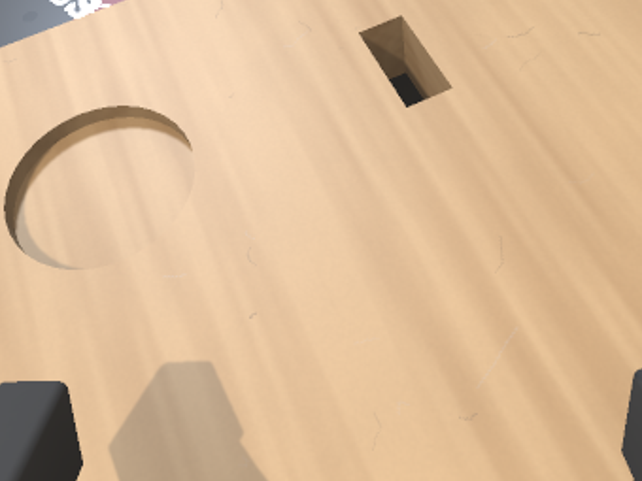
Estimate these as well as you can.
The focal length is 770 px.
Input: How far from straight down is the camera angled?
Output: approx. 29 deg
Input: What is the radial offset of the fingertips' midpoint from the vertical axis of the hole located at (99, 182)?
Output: approx. 0.069 m
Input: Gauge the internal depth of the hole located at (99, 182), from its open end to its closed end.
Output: approx. 0.004 m
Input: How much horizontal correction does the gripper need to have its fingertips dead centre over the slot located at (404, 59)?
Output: approx. 0.075 m
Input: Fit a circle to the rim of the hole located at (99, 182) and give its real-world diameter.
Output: approx. 0.036 m
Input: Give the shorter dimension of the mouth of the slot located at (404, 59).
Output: approx. 0.010 m
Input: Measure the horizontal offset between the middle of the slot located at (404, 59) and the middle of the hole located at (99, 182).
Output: approx. 0.063 m
